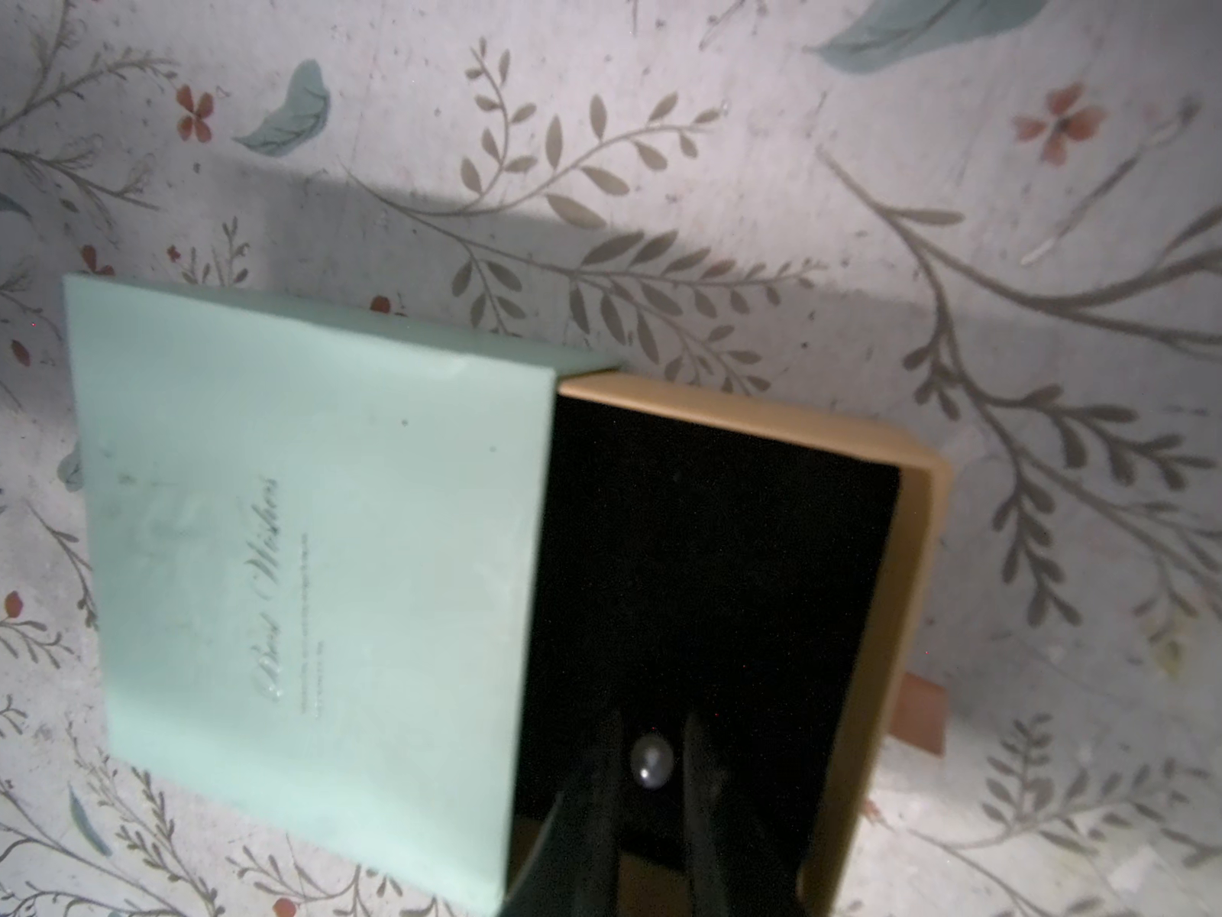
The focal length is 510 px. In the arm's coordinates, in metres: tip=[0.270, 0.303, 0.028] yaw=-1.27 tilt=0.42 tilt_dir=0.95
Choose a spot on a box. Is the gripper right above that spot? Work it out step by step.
Box: at (431, 539)
Where the gripper would land: (682, 686)
Gap right in the picture ≈ -0.034 m
Gap up in the picture ≈ 0.038 m
Picture right, in the arm's axes = (cos(yaw), sin(yaw)) = (cos(-1.27), sin(-1.27)) = (0.296, -0.955)
Picture up, in the arm's axes = (-sin(yaw), cos(yaw)) = (0.955, 0.296)
Move = gap right × picture right + gap up × picture up = -0.034 × (0.296, -0.955) + 0.038 × (0.955, 0.296) = (0.026, 0.044) m
Goal = tip + move = (0.270, 0.303) + (0.026, 0.044) = (0.296, 0.347) m
Length of the move = √(0.026² + 0.044²) = 0.051 m
Lined up (within 0.02 m)? 0.051 ≥ 0.02, so no
